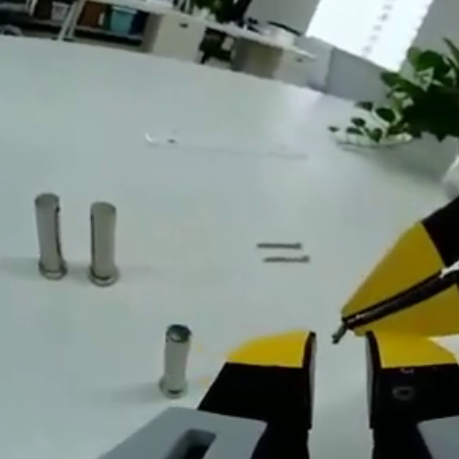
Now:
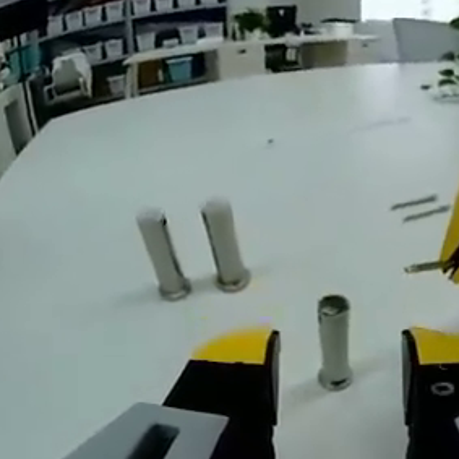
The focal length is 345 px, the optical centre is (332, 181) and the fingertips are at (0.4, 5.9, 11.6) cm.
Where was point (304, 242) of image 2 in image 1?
[172, 256]
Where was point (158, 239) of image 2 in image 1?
[48, 219]
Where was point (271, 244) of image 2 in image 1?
[143, 249]
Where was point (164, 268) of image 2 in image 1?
[48, 245]
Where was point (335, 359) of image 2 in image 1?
[174, 375]
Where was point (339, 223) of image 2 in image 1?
[208, 247]
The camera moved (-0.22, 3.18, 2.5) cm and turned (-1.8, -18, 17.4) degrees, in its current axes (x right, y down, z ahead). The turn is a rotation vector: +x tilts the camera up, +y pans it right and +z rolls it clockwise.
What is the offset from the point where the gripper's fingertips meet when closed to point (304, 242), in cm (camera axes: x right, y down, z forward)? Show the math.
Match in image 1: (172, 256)
Lens distortion: too large to triangulate
Depth by eye ≈ 28.2 cm
Right of the camera = (x − centre x) × depth / focal length = (304 − 332) × 28.2 / 345 = -2.3 cm
Down from the camera = (y − centre y) × depth / focal length = (242 − 181) × 28.2 / 345 = 5.0 cm
From the fingertips = (right, down, depth) − fingertips = (-2.3, 5.0, 28.2) − (0.4, 5.9, 11.6) = (-2.7, -0.9, 16.6) cm
Is that point where the fingertips would close? no
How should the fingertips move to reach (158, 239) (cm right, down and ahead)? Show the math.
Match in image 1: (48, 219)
Lens distortion: too large to triangulate
Depth by eye ≈ 19.8 cm
Right of the camera ≈ -11.1 cm
Down from the camera ≈ 3.7 cm
From the fingertips = (right, down, depth) − fingertips = (-11.1, 3.7, 19.8) − (0.4, 5.9, 11.6) = (-11.5, -2.2, 8.2) cm
Is that point where the fingertips would close? no
